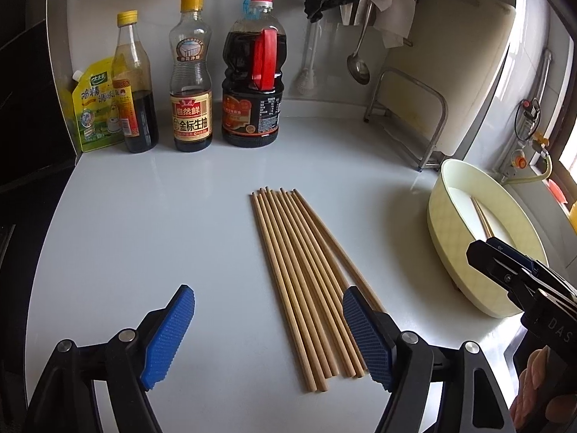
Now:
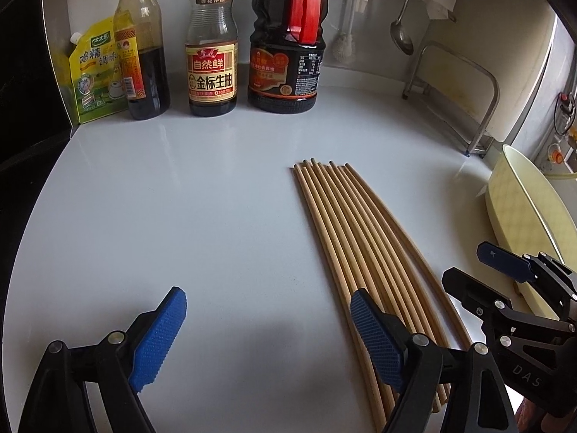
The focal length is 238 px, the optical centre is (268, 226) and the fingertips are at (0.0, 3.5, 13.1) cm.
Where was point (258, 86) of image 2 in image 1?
[229, 126]
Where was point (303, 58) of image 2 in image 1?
[263, 102]
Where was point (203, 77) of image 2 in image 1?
[185, 121]
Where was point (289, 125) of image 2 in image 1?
[255, 157]
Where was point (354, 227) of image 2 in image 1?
[295, 245]
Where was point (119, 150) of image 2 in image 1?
[119, 179]
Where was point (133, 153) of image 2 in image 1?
[131, 182]
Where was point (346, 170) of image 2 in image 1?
[293, 195]
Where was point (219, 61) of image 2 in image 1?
[197, 108]
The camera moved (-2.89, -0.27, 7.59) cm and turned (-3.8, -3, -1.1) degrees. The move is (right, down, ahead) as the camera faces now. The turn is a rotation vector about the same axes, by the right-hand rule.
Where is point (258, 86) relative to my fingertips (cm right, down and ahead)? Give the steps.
Same point in image 1: (229, 126)
Lens distortion: too large to triangulate
Depth by eye ≈ 27.7 cm
Right of the camera ≈ -1.4 cm
Down from the camera ≈ -18.5 cm
Offset = (right, down, depth) - fingertips = (-1.4, -18.5, 27.7) - (0.0, 3.5, 13.1) = (-1.4, -22.0, 14.6) cm
If I closed now, would that point be between the fingertips? no
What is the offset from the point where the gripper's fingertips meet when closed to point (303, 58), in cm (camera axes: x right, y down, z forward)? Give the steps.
Same point in image 1: (263, 102)
Lens distortion: too large to triangulate
Depth by eye ≈ 23.4 cm
Right of the camera ≈ 4.1 cm
Down from the camera ≈ -20.3 cm
Offset = (right, down, depth) - fingertips = (4.1, -20.3, 23.4) - (0.0, 3.5, 13.1) = (4.1, -23.8, 10.3) cm
If I closed now, would that point be between the fingertips? no
